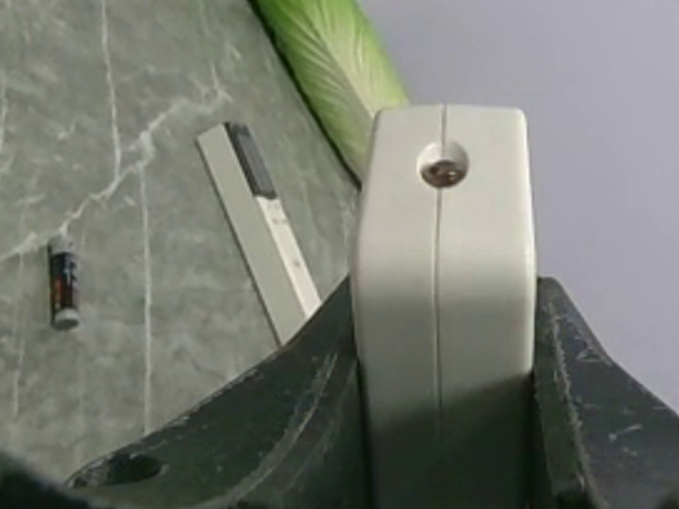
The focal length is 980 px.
closer: the spot at column 121, row 480 or the spot at column 76, row 225 ... the spot at column 121, row 480
the spot at column 465, row 63 camera distance ... 943 millimeters
the spot at column 185, row 380 observed depth ... 504 millimeters
the spot at column 53, row 298 ↔ the spot at column 76, row 225 distance ... 50 millimeters
depth order the spot at column 143, row 178 vs the spot at column 53, row 298 - farther ... the spot at column 143, row 178
the spot at column 655, row 48 observed depth ... 864 millimeters
